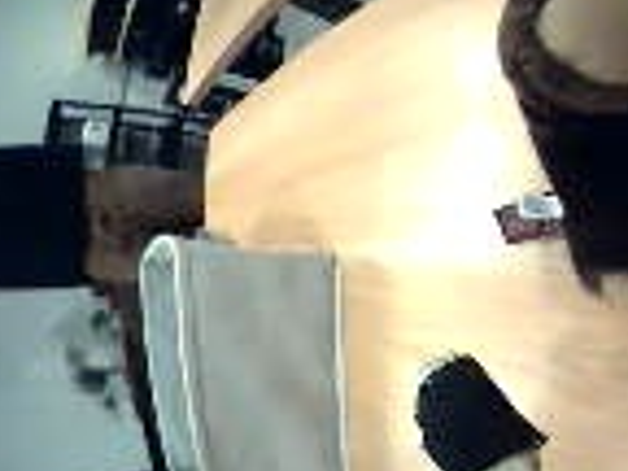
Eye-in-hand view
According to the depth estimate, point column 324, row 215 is 0.368 meters from the camera.
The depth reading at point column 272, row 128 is 0.484 meters.
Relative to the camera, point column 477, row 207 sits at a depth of 0.217 meters.
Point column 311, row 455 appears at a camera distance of 0.298 meters.
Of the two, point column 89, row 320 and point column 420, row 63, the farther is point column 89, row 320.
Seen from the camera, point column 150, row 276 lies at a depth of 0.440 meters.
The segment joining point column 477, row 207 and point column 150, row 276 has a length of 0.415 meters.
